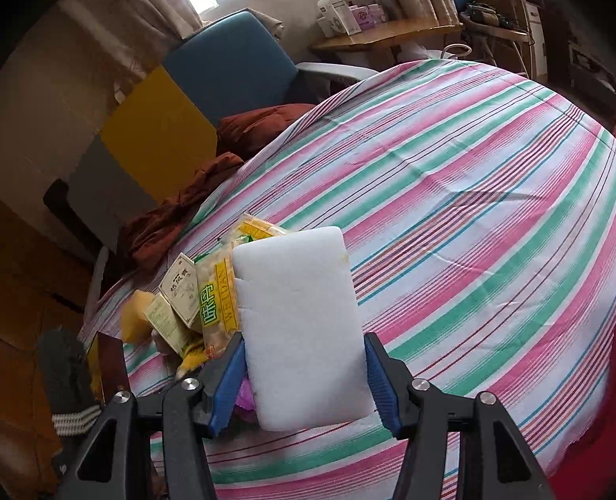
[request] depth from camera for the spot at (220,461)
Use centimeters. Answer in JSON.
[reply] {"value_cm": 14.8}
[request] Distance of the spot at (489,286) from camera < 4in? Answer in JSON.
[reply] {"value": false}
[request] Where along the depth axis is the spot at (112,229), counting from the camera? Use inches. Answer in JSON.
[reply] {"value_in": 32.9}
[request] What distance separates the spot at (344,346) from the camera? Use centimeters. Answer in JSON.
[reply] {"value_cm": 10.2}
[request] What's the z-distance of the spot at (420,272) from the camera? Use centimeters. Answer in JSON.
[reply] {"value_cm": 17.6}
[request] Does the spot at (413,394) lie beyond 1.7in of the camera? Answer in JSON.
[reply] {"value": true}
